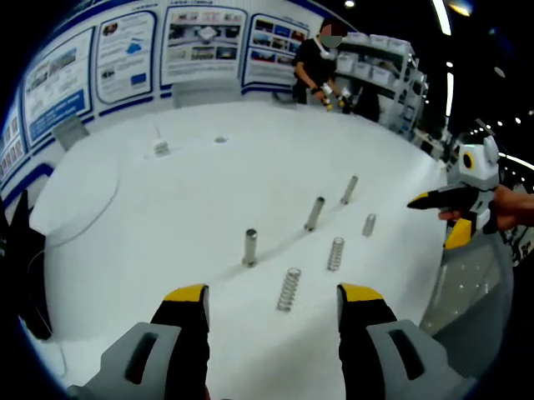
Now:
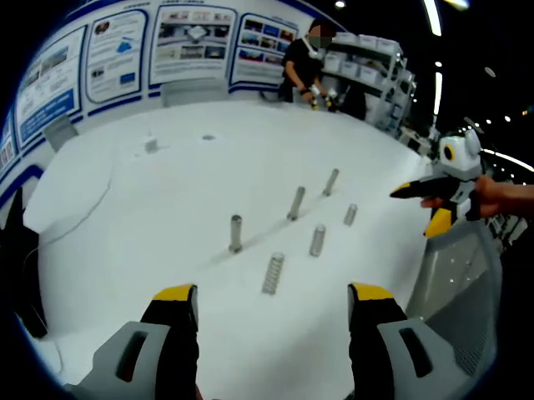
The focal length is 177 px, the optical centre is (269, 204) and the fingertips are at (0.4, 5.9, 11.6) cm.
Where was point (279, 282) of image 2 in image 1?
[294, 299]
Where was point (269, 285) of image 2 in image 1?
[285, 302]
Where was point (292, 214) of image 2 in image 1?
[309, 225]
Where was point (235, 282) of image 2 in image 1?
[249, 298]
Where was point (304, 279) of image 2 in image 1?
[321, 296]
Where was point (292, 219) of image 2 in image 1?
[309, 230]
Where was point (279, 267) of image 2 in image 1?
[294, 283]
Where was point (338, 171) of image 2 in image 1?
[356, 178]
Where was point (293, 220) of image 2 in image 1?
[310, 231]
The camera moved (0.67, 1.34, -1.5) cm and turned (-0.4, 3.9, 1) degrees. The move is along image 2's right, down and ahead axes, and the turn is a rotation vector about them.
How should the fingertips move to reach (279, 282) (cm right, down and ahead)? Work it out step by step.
Same point in image 1: (294, 299)
Lens distortion: too large to triangulate
Depth by eye ≈ 19.8 cm
Right of the camera ≈ 1.1 cm
Down from the camera ≈ 9.4 cm
From the fingertips = (right, down, depth) − fingertips = (1.1, 9.4, 19.8) − (0.4, 5.9, 11.6) = (0.7, 3.5, 8.2) cm
Between the fingers? no
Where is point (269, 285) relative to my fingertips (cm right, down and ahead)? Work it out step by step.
Same point in image 1: (285, 302)
Lens distortion: too large to triangulate
Depth by eye ≈ 19.3 cm
Right of the camera ≈ 0.0 cm
Down from the camera ≈ 9.6 cm
From the fingertips = (right, down, depth) − fingertips = (0.0, 9.6, 19.3) − (0.4, 5.9, 11.6) = (-0.4, 3.7, 7.7) cm
Between the fingers? no
